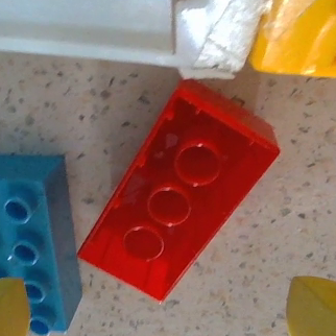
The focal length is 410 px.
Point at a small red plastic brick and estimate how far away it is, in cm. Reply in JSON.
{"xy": [177, 188], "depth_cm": 11.6}
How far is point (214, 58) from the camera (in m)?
0.085
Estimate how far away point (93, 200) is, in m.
0.148
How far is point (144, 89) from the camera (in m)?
0.129
